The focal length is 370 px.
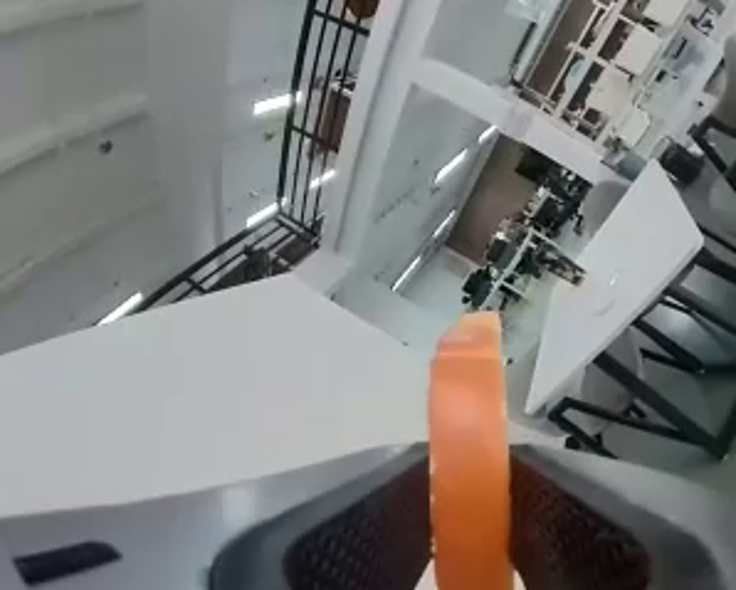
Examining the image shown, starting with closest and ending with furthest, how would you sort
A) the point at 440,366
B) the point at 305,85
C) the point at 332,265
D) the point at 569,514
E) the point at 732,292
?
the point at 569,514 < the point at 440,366 < the point at 732,292 < the point at 305,85 < the point at 332,265

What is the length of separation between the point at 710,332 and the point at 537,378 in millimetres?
1019

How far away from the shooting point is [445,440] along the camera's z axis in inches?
4.01

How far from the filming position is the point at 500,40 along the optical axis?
4.073m

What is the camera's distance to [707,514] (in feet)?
0.159

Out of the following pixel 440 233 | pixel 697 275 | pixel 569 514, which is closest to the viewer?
pixel 569 514

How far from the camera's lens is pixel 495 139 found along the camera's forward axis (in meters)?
5.645

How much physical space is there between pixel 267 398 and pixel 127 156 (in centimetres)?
314.2

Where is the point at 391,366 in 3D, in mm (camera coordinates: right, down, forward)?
(113, 368, 1917)

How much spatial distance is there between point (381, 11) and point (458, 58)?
4.445ft

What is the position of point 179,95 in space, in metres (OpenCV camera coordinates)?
(-1.931, -1.881, 3.352)

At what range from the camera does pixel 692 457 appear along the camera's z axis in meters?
0.979

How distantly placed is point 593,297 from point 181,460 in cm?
133.1

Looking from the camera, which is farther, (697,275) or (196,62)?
(196,62)

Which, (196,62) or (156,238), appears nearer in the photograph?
(196,62)

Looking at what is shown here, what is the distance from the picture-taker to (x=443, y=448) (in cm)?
10.2

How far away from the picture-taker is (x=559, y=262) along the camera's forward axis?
112.7 centimetres

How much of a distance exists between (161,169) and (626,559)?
4449mm

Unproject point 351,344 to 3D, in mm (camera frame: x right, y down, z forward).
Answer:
(-87, 257, 1977)

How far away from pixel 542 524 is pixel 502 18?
5335 millimetres

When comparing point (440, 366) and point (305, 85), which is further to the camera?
point (305, 85)

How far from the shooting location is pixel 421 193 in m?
5.403

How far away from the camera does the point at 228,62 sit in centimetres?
355.2
